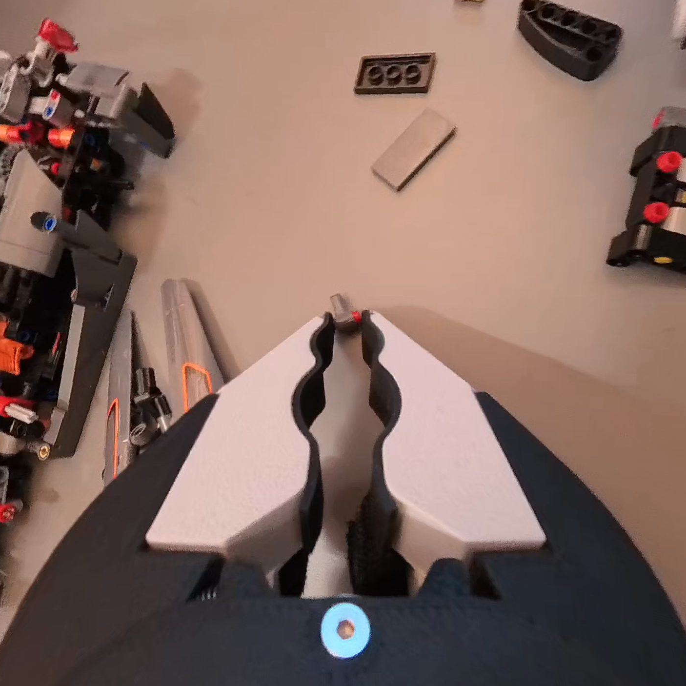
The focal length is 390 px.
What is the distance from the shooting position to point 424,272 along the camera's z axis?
0.151 m

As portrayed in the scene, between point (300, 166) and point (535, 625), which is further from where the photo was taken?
point (300, 166)

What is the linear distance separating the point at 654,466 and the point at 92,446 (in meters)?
0.224

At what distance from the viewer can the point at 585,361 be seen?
12.8 centimetres

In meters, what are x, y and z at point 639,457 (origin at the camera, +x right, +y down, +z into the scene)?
(0.091, 0.035, 0.118)

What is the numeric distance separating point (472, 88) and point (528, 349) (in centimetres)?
10.7

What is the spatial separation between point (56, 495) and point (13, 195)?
0.134 metres

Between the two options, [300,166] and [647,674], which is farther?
[300,166]

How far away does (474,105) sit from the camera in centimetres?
15.7

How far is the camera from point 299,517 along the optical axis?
0.069 m

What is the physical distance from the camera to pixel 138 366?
0.611 feet

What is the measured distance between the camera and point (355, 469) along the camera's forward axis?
0.475 ft

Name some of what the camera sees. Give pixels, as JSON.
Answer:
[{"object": "red pin", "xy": [356, 316]}]

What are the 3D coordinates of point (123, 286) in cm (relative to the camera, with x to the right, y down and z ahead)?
(-10.6, -2.7, 19.5)

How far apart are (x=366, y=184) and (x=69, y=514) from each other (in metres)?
0.201

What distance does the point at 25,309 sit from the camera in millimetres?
178

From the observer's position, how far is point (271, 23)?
199 millimetres
